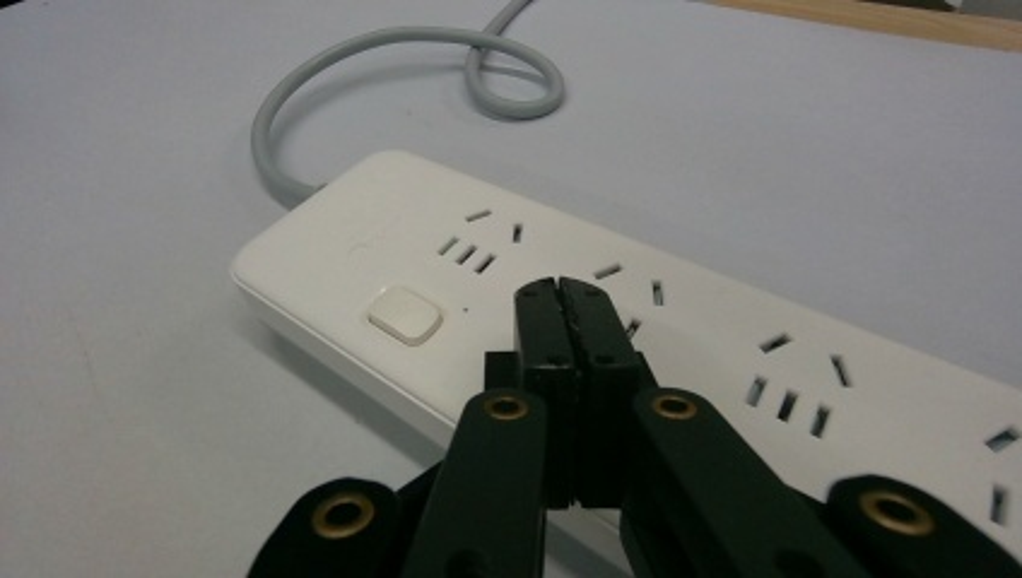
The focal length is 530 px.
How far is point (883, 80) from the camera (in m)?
0.24
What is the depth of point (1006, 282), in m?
0.16
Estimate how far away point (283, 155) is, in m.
0.23
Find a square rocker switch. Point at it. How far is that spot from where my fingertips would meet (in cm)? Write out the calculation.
Where the fingertips would meet: at (551, 319), depth ≈ 11.2 cm
Square rocker switch: at (406, 316), depth ≈ 12.6 cm
Ahead = object depth - fingertip depth = 12.6 - 11.2 = 1.4 cm
Right of the fingertips ≈ -3.4 cm
Down from the fingertips ≈ 0.0 cm
Straight-line distance = sqrt(ahead^2 + right^2 + down^2) = sqrt(1.4^2 + (-3.4)^2 + 0.0^2) = 3.7 cm
